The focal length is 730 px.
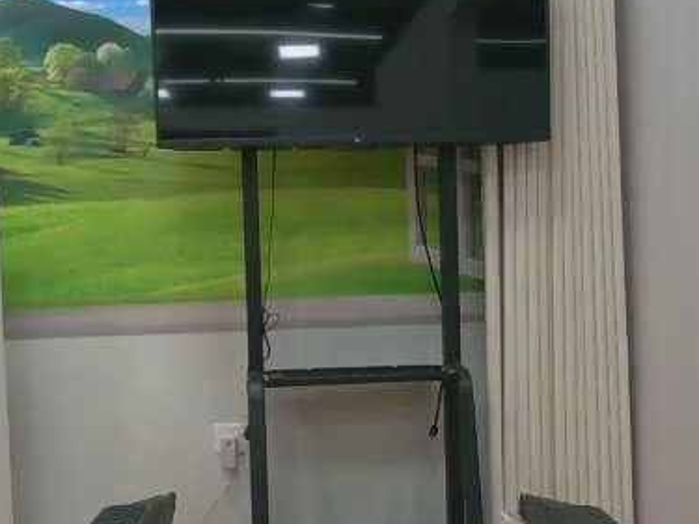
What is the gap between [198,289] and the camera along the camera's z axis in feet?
6.59

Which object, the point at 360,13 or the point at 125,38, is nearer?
the point at 360,13

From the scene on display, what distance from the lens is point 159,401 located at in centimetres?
199.0

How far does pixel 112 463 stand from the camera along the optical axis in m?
1.97

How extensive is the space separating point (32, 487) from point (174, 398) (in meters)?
0.48

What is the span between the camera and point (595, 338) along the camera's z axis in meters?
1.92

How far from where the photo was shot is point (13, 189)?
6.518 feet

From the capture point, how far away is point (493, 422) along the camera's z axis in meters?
1.91

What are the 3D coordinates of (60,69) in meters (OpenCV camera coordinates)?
(-0.789, -0.520, 2.010)

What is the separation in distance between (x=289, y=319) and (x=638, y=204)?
37.88 inches

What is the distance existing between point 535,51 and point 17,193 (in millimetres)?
1406

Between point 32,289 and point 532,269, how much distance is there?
1351 mm

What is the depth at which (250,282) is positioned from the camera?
6.185ft

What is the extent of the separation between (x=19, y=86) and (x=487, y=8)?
1.25 metres

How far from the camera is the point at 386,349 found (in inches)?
80.22

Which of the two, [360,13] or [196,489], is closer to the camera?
[360,13]

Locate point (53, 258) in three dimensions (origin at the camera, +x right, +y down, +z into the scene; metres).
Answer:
(-0.820, -0.009, 1.986)

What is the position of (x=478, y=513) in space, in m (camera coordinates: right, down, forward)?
(0.315, 0.618, 1.746)

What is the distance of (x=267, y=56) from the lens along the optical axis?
1787mm

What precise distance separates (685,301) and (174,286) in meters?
1.29

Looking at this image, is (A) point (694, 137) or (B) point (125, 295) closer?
(A) point (694, 137)
